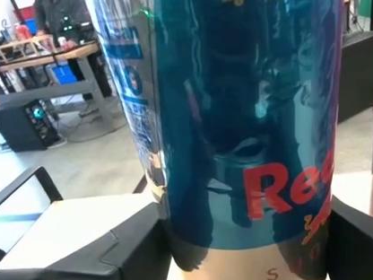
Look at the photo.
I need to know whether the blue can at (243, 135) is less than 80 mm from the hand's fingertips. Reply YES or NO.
YES

